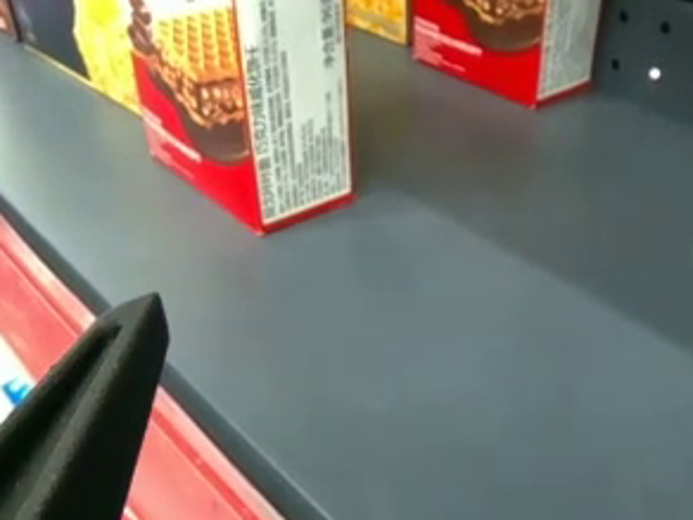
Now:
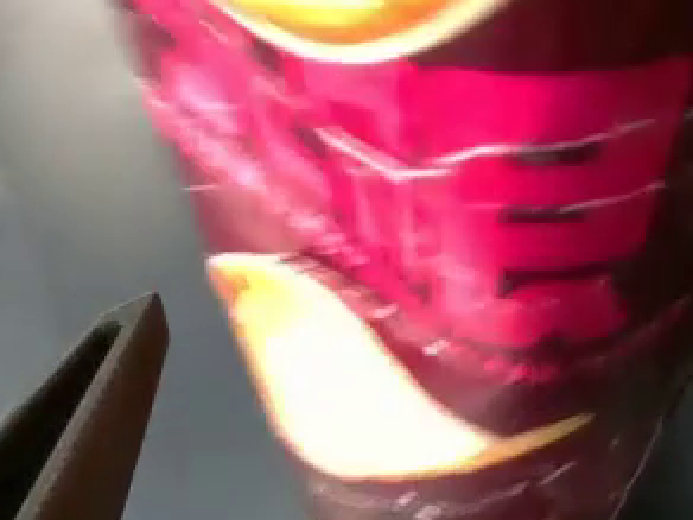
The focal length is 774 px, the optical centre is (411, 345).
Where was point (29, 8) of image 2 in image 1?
hidden
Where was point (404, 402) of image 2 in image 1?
out of view
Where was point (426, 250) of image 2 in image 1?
out of view
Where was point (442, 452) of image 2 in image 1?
out of view
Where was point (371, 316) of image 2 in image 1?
out of view
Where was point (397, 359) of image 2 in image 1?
out of view
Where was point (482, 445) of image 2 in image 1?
out of view
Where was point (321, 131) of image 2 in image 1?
out of view
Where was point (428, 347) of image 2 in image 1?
out of view
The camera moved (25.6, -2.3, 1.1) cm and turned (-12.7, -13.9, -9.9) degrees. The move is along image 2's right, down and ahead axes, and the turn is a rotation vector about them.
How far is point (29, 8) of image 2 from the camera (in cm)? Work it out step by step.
Same point in image 1: hidden, so can't triangulate
Depth by eye ≈ 33.1 cm
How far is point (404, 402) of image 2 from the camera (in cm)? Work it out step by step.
Same point in image 1: out of view, so can't triangulate
Depth by eye ≈ 8.8 cm
